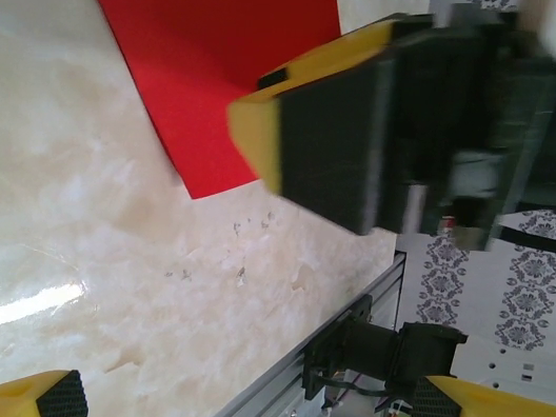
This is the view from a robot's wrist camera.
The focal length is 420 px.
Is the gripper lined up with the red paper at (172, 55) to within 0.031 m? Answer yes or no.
no
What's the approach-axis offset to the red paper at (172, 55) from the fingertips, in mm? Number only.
152
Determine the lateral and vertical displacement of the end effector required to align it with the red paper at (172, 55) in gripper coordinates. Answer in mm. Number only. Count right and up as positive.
(-38, 66)
